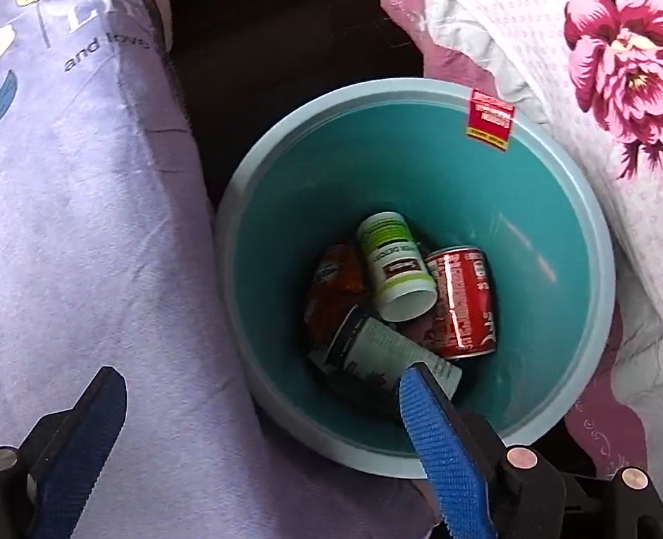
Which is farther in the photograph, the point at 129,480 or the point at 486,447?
the point at 129,480

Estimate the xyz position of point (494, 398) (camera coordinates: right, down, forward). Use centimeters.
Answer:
(12.7, 9.7, 30.5)

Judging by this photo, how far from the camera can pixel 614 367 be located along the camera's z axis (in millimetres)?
339

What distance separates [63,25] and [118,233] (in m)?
0.21

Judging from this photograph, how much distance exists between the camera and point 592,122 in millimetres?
277

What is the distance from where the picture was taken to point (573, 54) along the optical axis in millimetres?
266

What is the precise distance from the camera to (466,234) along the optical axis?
1.214 ft

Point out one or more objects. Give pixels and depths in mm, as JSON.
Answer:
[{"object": "teal bin", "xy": [518, 230], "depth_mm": 311}, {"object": "red can", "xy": [465, 300], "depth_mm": 357}, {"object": "orange wrapper", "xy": [331, 286], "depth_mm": 354}]

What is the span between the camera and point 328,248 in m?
0.36

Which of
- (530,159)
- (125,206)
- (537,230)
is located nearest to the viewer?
(125,206)

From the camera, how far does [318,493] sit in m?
0.18

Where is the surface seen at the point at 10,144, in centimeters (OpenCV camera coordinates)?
(-19.8, -8.0, 20.9)

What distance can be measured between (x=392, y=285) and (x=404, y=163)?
0.09 m

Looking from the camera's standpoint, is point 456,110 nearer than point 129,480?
No

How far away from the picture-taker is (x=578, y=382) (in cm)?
19.6

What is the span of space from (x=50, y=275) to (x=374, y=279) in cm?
24.0

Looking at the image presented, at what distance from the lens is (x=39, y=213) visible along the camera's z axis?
0.19 m

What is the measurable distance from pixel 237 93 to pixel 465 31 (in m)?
0.58
